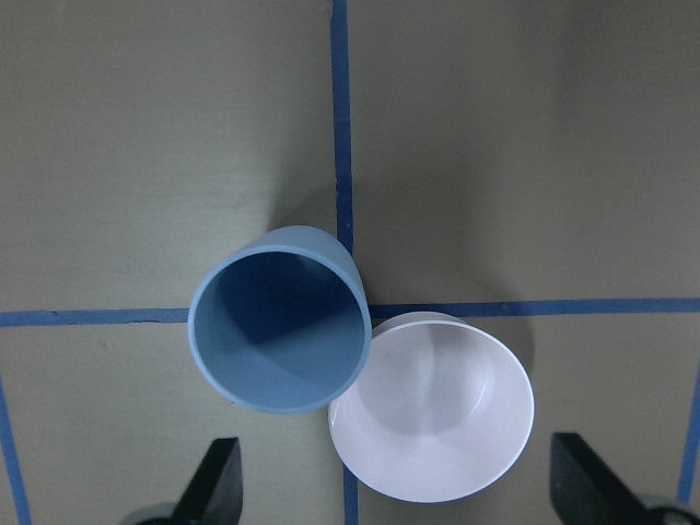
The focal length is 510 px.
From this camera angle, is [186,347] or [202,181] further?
[186,347]

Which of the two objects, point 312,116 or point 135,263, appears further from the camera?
point 135,263

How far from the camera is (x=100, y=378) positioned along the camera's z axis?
339 millimetres

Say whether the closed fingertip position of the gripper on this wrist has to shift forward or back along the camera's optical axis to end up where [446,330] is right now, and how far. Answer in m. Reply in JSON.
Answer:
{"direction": "forward", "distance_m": 0.161}

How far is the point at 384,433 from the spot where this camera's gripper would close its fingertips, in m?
0.189

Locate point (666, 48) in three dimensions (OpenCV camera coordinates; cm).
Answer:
(17.7, -12.2, 28.5)

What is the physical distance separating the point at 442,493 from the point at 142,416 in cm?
20.5

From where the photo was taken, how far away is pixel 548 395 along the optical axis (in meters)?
0.341

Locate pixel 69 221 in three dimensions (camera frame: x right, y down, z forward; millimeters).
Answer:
(-174, -26, 311)

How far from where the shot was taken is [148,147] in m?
0.299

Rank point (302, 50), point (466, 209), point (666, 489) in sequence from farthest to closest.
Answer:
1. point (666, 489)
2. point (466, 209)
3. point (302, 50)

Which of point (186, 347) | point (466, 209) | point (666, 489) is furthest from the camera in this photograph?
point (666, 489)

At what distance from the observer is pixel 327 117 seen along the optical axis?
295 mm

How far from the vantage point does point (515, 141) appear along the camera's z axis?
0.977ft

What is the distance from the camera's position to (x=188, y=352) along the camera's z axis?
0.334 metres

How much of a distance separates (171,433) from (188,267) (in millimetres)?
121

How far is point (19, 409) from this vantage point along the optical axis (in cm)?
34.5

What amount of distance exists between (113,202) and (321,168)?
12.8 cm

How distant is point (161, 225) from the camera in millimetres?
312

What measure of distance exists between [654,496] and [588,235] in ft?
0.665

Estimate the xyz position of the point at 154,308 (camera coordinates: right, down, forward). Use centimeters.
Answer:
(-12.7, 2.9, 32.6)

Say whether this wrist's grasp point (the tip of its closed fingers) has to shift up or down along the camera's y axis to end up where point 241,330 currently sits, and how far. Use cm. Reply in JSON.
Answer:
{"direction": "up", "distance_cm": 2.2}

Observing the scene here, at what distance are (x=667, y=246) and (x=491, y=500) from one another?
21.0 cm

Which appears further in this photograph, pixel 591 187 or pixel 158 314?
pixel 158 314

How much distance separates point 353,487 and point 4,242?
282 mm

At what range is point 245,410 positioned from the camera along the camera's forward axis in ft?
1.133

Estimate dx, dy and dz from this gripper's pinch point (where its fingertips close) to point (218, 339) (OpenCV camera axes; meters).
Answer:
(-0.077, -0.021, 0.085)
